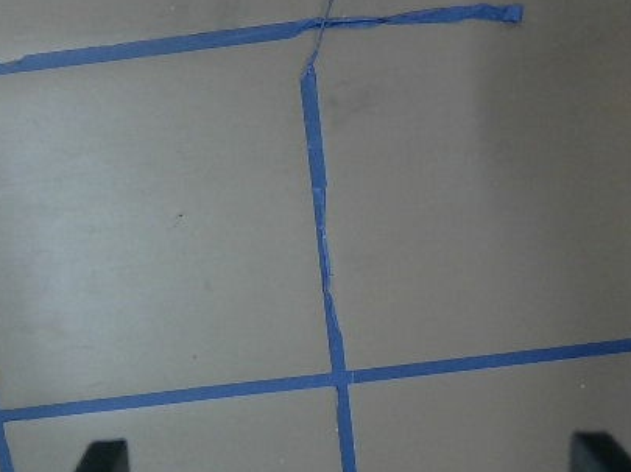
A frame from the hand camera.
Question: Along the viewing direction, how far away is pixel (622,274), in inches? Answer in JSON.
Answer: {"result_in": 19.3}

Question: Pixel (586,440) or pixel (74,376): which one is farther away from the camera? Answer in JSON.
Answer: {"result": "pixel (74,376)"}

Question: Please tell me the depth of pixel (8,426) as seen from the camera. Give it in inches. Answer in JSON.
Answer: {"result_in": 20.0}

Question: Depth to pixel (388,125), please. Give it in inches. Answer in JSON.
Answer: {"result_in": 18.0}

Question: What's the distance from my viewpoint to pixel (360,371), in inches? Answer in JSON.
Answer: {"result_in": 19.9}

Question: Checking: how far is pixel (627,30) from my camera right now, in inches? Answer in JSON.
Answer: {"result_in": 17.5}

Question: What's the length of the vector from pixel (586,440) to pixel (627,30), in inches? Answer in JSON.
Answer: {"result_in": 14.6}

